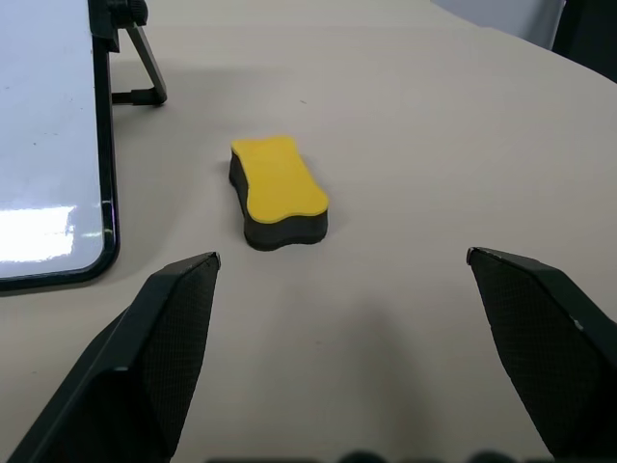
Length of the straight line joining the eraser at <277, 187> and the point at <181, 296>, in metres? about 0.102 m
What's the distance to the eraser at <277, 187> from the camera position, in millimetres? about 171 mm
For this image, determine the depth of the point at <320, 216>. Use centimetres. about 16.5 cm
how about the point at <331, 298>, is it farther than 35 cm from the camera no
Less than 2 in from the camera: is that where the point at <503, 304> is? no
